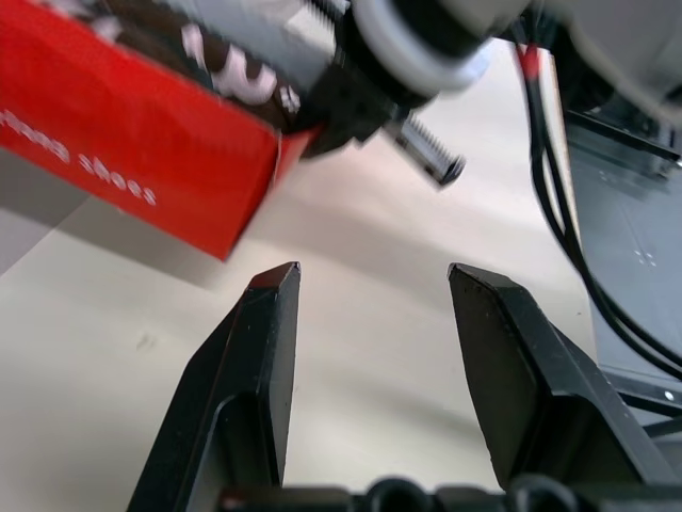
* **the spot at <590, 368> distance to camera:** 65mm.
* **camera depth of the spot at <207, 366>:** 67mm.
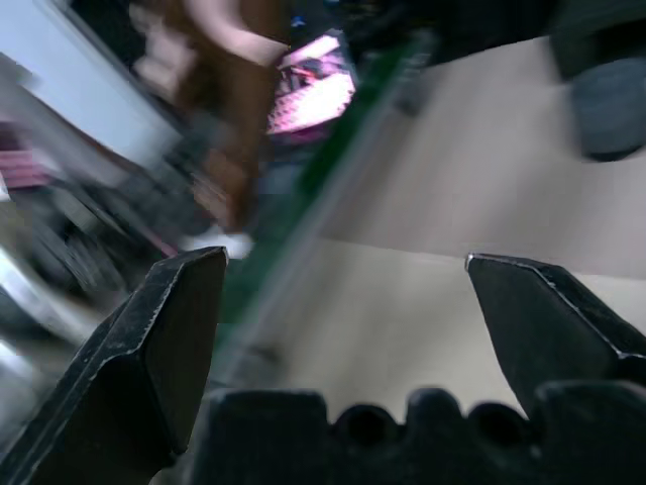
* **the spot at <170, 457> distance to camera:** 67mm.
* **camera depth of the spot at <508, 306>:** 86mm.
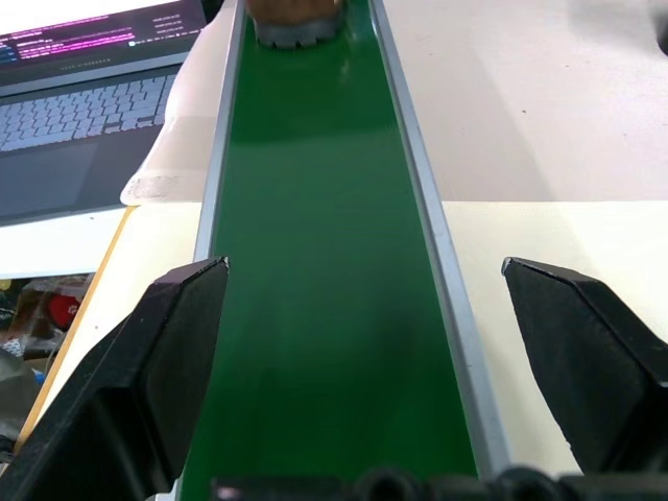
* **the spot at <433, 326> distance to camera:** 115mm.
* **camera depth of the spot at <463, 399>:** 105mm.
